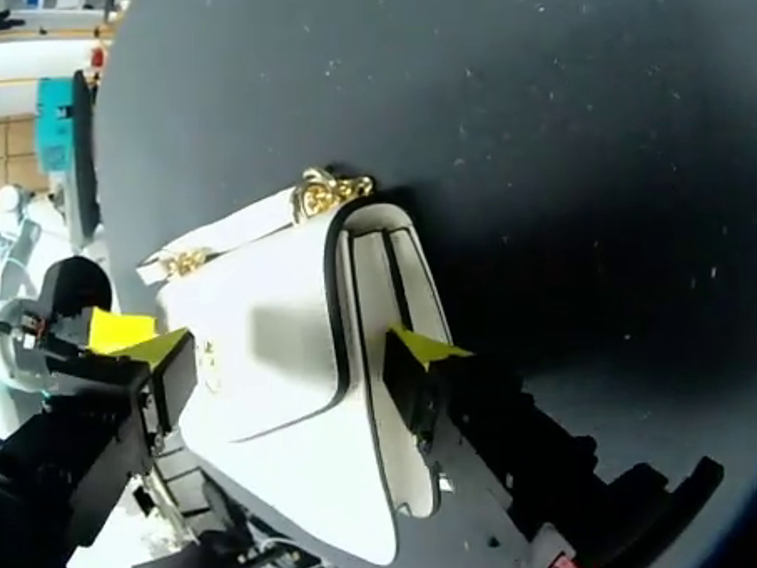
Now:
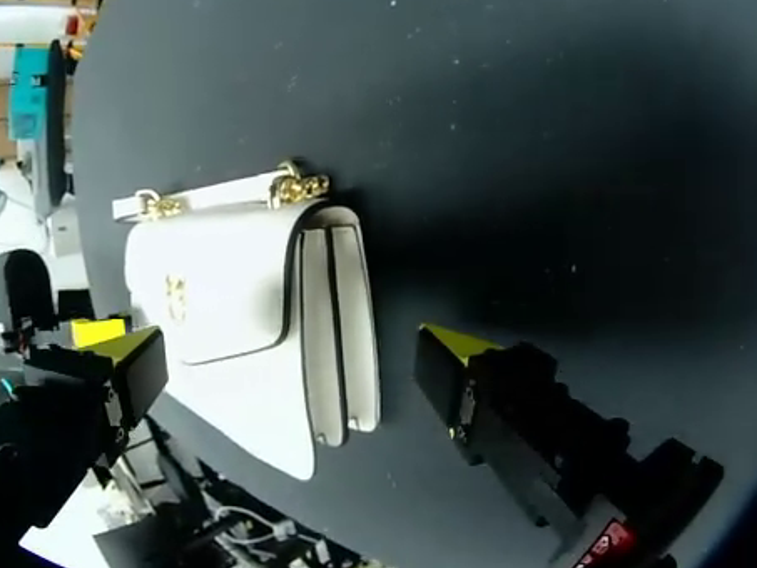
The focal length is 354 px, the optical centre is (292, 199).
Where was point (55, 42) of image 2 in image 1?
[79, 73]
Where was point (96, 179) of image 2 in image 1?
[121, 208]
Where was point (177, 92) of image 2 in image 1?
[196, 102]
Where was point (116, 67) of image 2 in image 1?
[133, 87]
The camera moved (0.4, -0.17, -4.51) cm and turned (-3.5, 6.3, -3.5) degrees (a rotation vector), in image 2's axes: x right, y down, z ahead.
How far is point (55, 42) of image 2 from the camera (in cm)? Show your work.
In image 1: (79, 73)
Lens distortion: too large to triangulate
Depth: about 111.9 cm
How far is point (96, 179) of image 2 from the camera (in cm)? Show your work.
In image 1: (121, 208)
Lens distortion: too large to triangulate
Depth: about 51.3 cm
